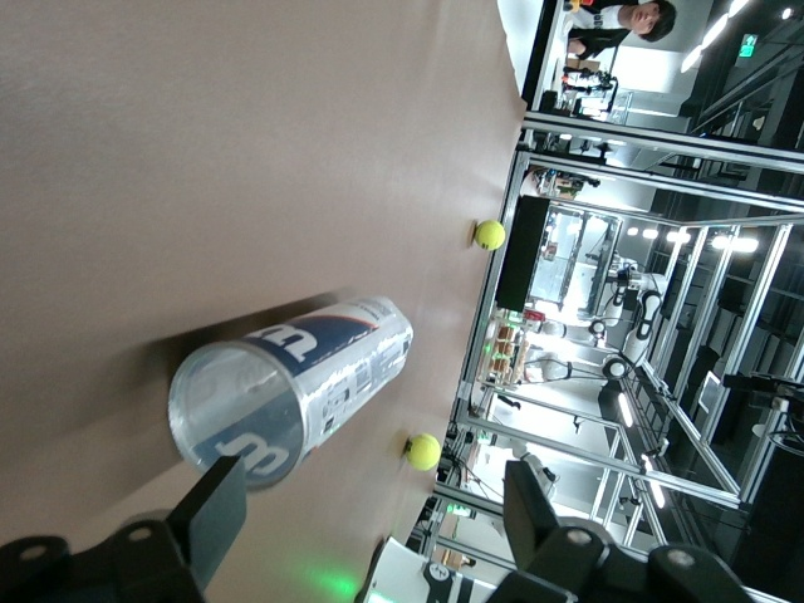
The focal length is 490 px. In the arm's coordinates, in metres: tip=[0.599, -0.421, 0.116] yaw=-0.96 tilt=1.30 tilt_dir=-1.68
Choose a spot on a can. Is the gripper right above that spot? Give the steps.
Can: at (295, 391)
Going straight down, the gripper lands at: (92, 392)
Offset right in the image: about 0.045 m
Offset up in the image: about -0.029 m
Image right, in the arm's axes = (cos(yaw), sin(yaw)) = (cos(-0.96), sin(-0.96)) = (0.574, -0.819)
Image up, in the arm's axes = (-sin(yaw), cos(yaw)) = (0.819, 0.574)
Move = offset right * image right + offset up * image up = 0.045 * (0.574, -0.819) + (-0.029) * (0.819, 0.574) = (0.002, -0.054) m
Target = tip + move = (0.599, -0.421) + (0.002, -0.054) = (0.601, -0.475) m
Length of the move = sqrt(0.002^2 + (-0.054)^2) = 0.054 m
Lined up (within 0.02 m)? 0.054 >= 0.02, so no
